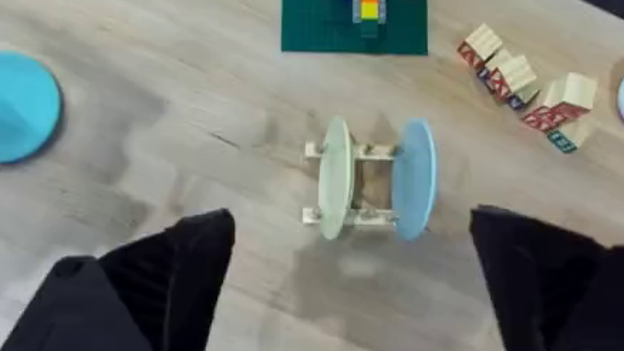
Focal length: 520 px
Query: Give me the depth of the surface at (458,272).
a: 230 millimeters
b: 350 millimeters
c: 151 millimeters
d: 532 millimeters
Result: d
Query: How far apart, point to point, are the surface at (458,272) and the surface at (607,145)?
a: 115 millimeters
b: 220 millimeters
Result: b
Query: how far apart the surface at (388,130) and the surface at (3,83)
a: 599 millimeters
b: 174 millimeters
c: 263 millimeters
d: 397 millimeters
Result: d
